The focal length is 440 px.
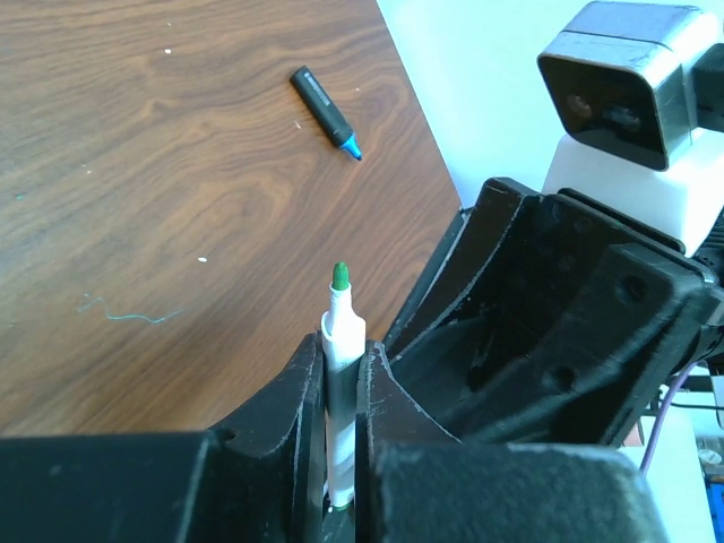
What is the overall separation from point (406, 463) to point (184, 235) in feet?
0.855

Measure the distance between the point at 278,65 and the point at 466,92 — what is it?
346mm

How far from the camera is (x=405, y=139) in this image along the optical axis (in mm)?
550

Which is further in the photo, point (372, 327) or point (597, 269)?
point (372, 327)

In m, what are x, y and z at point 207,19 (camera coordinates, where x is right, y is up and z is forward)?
(-0.118, 0.187, 0.320)

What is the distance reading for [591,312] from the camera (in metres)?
0.129

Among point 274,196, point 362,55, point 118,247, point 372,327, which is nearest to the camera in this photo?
point 118,247

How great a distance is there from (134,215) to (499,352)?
20.8 centimetres

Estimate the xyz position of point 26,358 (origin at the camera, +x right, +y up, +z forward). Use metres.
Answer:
(-0.152, -0.037, 0.194)

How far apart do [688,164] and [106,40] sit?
0.969 feet

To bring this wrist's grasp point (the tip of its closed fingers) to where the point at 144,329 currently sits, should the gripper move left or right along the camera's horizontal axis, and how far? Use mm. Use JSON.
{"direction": "left", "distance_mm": 115}

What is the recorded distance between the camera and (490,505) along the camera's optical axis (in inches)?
1.25

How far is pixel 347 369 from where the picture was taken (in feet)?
0.417

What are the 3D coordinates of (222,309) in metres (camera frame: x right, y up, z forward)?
(-0.094, -0.022, 0.282)

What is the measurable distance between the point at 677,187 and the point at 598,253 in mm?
29

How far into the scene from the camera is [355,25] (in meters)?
0.501

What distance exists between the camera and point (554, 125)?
60.7 centimetres

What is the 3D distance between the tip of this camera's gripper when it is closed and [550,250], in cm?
8.0

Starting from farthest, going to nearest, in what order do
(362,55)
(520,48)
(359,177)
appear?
1. (520,48)
2. (362,55)
3. (359,177)

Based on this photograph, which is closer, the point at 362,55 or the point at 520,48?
the point at 362,55

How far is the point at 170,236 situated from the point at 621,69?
23.9cm

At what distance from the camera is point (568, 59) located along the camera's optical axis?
12.8 cm

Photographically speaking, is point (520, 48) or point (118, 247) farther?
point (520, 48)

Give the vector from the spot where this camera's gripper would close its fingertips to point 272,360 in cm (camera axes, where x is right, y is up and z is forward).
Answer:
(-6.0, -3.5, 16.0)

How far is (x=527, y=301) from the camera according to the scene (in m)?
0.165

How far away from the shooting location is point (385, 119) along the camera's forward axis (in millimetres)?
514

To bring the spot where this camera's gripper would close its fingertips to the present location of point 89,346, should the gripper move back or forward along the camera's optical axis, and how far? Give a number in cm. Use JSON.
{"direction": "forward", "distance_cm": 6.7}
